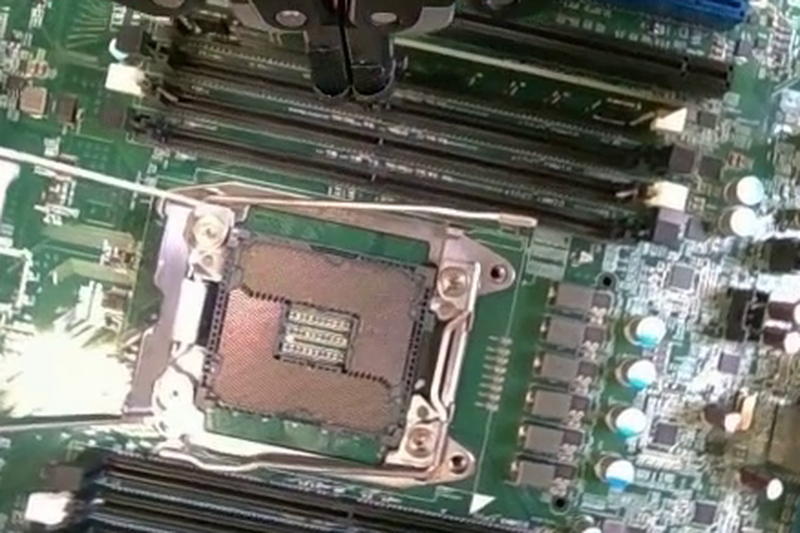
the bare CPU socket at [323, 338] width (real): 5.9 centimeters.
